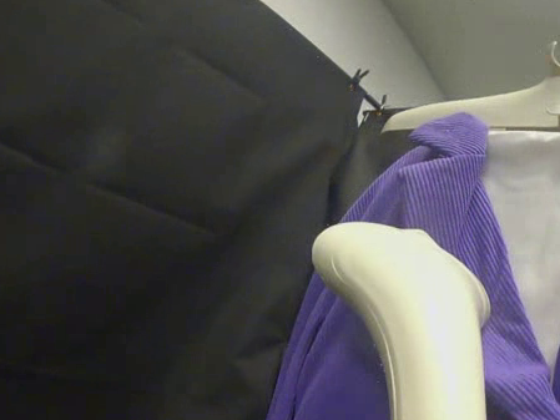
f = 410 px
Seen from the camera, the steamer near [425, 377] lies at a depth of 107 mm.
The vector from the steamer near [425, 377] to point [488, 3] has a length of 2468 mm.
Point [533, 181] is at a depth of 257 mm.
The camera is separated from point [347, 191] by 1066 mm.
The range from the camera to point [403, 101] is 2204 mm.
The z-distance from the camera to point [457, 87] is 2607 mm.
